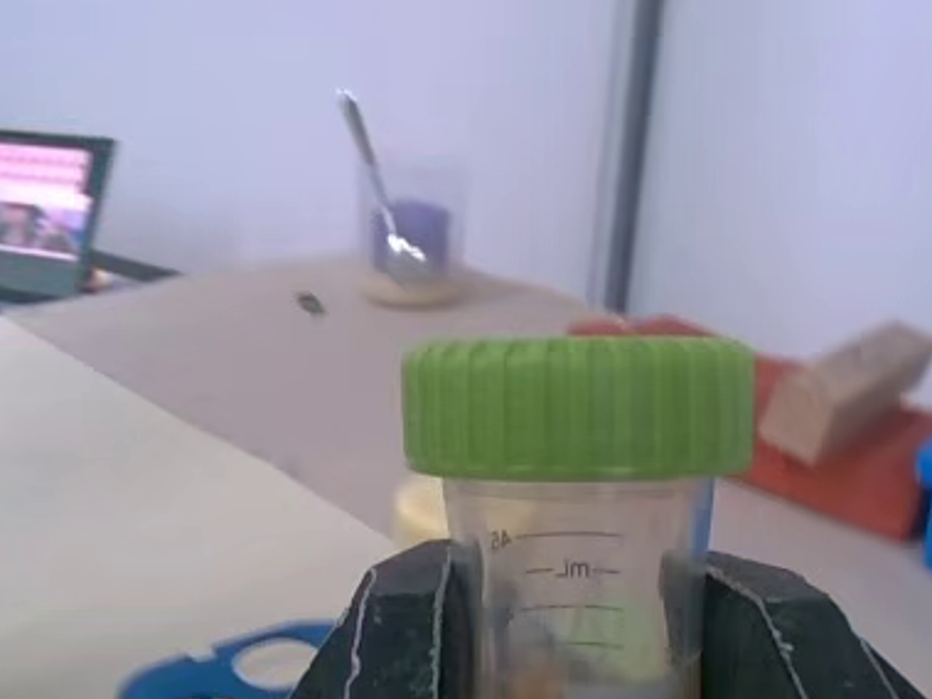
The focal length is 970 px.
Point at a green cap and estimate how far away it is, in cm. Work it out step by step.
Position in the image: (601, 407)
Opposite edges: (404, 409), (751, 409)
Span in the image = 751 - 404 = 347 px
Physical span ≈ 3.1 cm
Distance from the camera = focal length * physical span / span in the image = 970 * 3.1 / 347 = 8.7 cm
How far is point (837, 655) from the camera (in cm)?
7.5
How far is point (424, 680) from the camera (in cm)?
7.1
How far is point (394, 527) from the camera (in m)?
0.468
